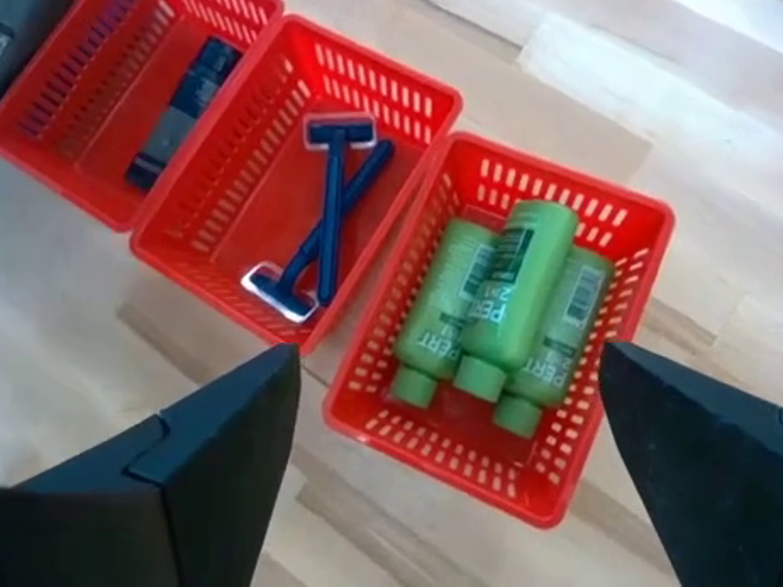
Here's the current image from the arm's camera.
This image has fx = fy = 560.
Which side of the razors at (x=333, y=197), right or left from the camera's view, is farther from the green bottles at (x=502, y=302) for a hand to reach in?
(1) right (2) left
2
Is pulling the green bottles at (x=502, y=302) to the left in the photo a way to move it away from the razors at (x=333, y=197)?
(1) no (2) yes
1
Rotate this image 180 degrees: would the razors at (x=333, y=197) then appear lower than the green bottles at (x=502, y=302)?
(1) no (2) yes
2
